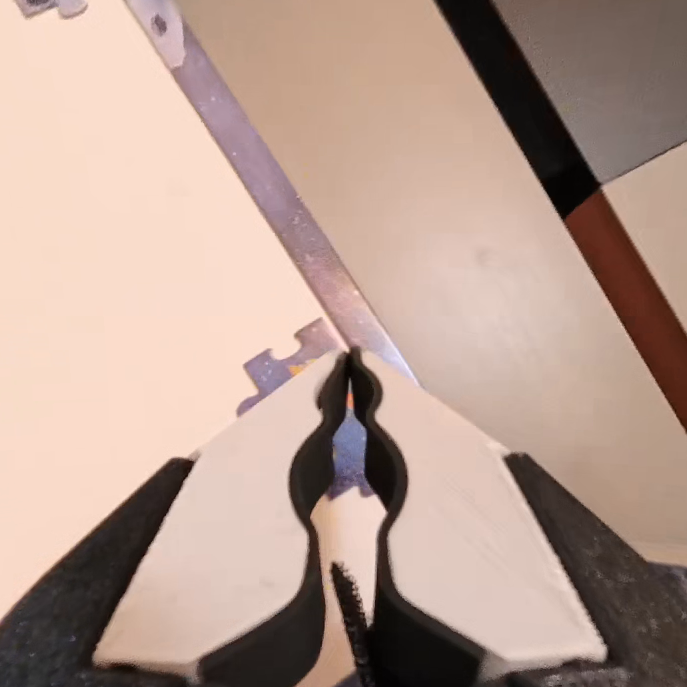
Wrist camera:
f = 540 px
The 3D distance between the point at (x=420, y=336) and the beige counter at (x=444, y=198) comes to five centimetres.
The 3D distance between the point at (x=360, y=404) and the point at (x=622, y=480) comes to twelve centimetres.
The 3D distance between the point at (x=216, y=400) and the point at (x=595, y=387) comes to thirteen centimetres.
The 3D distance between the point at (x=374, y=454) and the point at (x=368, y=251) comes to ten centimetres.
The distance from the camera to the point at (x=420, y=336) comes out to nineteen centimetres.
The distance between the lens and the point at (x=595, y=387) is nineteen centimetres.
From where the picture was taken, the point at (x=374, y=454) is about ten centimetres away.
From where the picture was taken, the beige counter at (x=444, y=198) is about twenty centimetres away.
